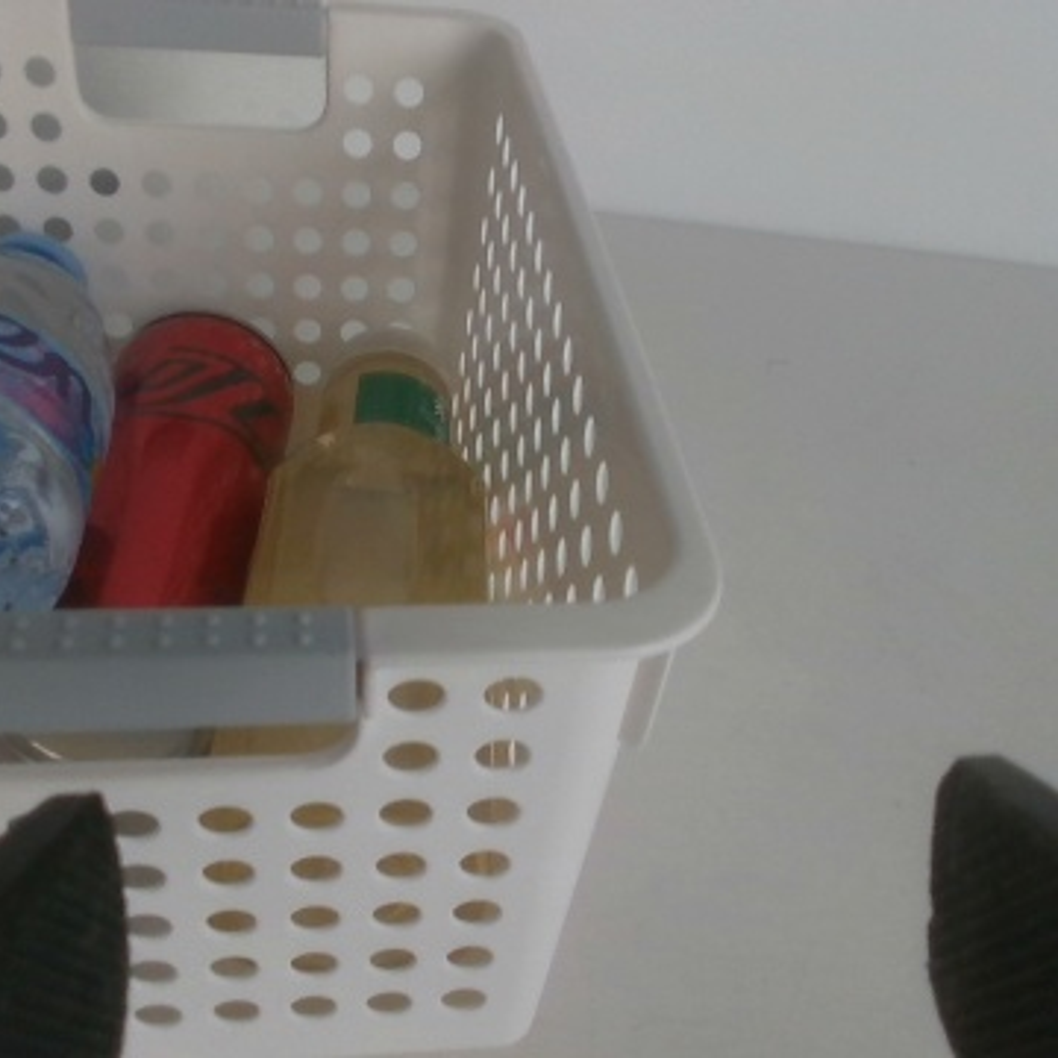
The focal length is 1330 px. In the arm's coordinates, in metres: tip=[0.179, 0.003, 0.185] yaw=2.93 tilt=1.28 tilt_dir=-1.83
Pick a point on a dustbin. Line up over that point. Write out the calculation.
Dustbin: pixel (568, 442)
Spot straight below the gripper: below the picture
Gap right in the picture ≈ 0.020 m
Gap up in the picture ≈ 0.151 m
Picture right, in the arm's axes = (cos(yaw), sin(yaw)) = (cos(2.93), sin(2.93)) = (-0.978, 0.210)
Picture up, in the arm's axes = (-sin(yaw), cos(yaw)) = (-0.210, -0.978)
Move = gap right * picture right + gap up * picture up = 0.020 * (-0.978, 0.210) + 0.151 * (-0.210, -0.978) = (-0.051, -0.143) m
Goal = tip + move = (0.179, 0.003) + (-0.051, -0.143) = (0.128, -0.140) m
Distance to move = sqrt((-0.051)^2 + (-0.143)^2) = 0.152 m
Lined up to begin with (within 0.02 m)? 0.152 >= 0.02, so no
